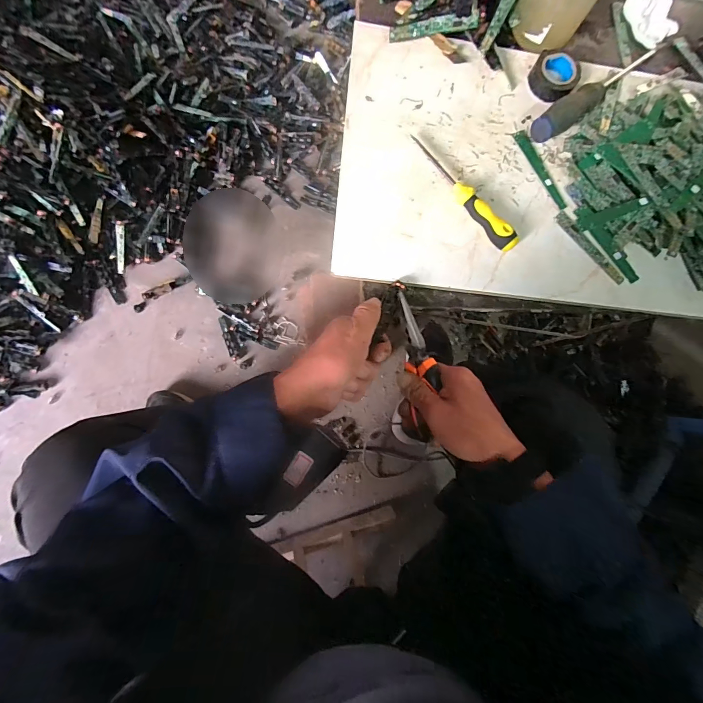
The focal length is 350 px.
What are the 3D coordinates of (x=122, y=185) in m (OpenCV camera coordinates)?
(-0.453, -0.329, 0.696)

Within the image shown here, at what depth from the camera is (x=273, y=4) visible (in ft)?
2.72

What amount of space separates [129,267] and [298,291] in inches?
13.72

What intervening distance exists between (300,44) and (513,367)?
0.90 m

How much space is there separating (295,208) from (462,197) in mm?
542

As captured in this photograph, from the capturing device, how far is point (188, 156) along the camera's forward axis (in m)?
0.73

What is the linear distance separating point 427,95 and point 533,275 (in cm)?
22.6

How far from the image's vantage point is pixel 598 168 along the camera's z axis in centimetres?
37.9

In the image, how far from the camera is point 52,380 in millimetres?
696

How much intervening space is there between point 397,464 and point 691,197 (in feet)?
2.02

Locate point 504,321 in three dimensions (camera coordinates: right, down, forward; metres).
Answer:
(0.351, -0.069, 0.807)

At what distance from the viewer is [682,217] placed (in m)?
0.36

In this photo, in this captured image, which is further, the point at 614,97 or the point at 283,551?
the point at 283,551

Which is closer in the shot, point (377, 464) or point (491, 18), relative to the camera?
point (491, 18)

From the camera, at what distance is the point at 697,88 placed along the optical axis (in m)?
0.41

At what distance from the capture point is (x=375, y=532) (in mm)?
701

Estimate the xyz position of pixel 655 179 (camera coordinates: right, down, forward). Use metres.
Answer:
(0.316, -0.179, 0.366)

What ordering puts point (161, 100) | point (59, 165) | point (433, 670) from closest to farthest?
point (433, 670) < point (59, 165) < point (161, 100)

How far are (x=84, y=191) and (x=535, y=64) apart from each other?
2.540ft

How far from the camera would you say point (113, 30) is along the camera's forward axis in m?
0.74

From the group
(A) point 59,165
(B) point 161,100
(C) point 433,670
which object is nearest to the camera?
(C) point 433,670

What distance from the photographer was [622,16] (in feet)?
1.41

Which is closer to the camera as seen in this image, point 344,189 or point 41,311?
point 344,189
